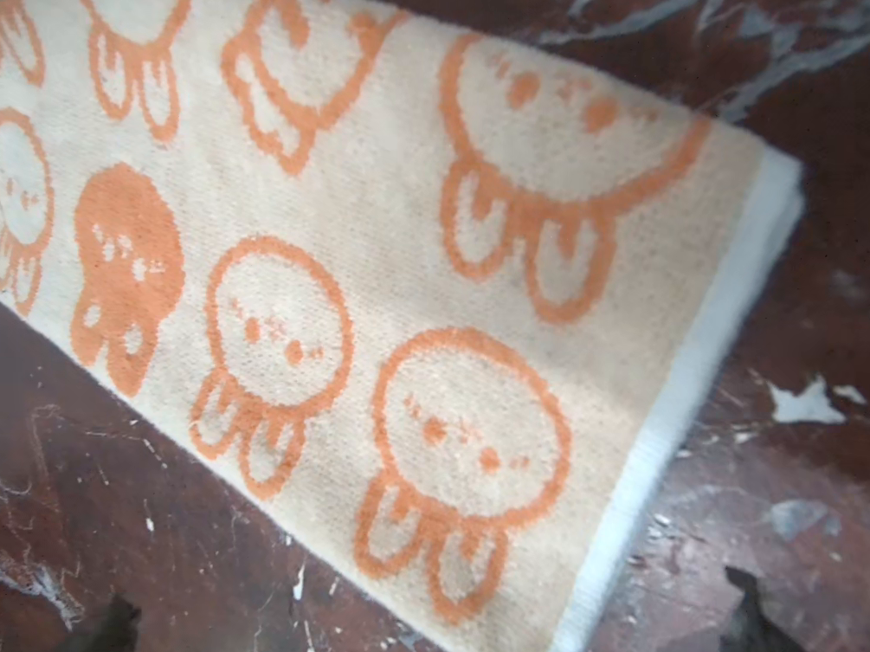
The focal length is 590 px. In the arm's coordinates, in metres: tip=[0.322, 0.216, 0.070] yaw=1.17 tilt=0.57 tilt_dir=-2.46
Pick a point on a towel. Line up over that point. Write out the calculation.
Towel: pixel (407, 260)
Spot straight below the gripper: (509, 494)
Gap right in the image: about -0.025 m
Gap up in the image: about 0.049 m
Image right, in the arm's axes = (cos(yaw), sin(yaw)) = (cos(1.17), sin(1.17)) = (0.390, 0.921)
Image up, in the arm's axes = (-sin(yaw), cos(yaw)) = (-0.921, 0.390)
Move = gap right * image right + gap up * image up = -0.025 * (0.390, 0.921) + 0.049 * (-0.921, 0.390) = (-0.055, -0.004) m
Goal = tip + move = (0.322, 0.216) + (-0.055, -0.004) = (0.267, 0.212) m
Distance to move = sqrt((-0.055)^2 + (-0.004)^2) = 0.055 m
Lined up before moving (within 0.02 m)? 0.055 >= 0.02, so no
